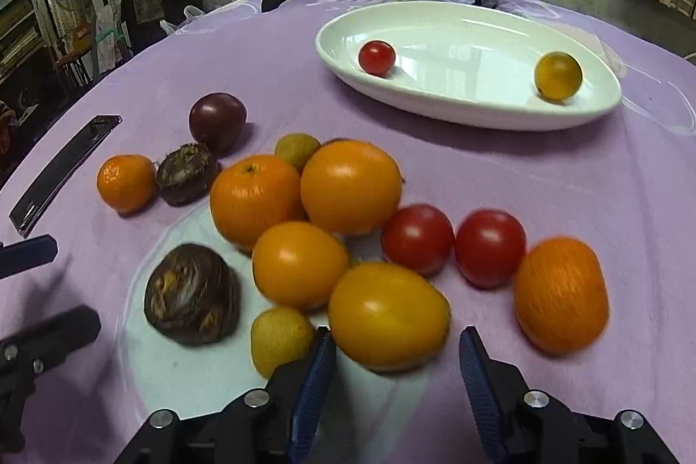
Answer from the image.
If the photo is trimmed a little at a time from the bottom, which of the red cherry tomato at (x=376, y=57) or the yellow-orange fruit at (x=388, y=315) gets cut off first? The yellow-orange fruit.
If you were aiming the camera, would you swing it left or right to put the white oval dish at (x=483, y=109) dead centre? Right.
